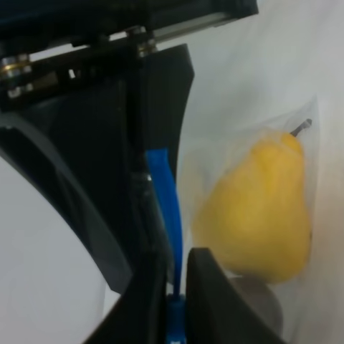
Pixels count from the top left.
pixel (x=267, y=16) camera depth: 12.2 inches
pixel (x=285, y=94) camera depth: 11.7 inches
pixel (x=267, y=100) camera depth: 12.1 inches
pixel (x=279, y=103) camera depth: 11.8 inches
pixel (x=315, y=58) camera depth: 11.3 inches
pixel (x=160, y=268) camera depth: 4.2 inches
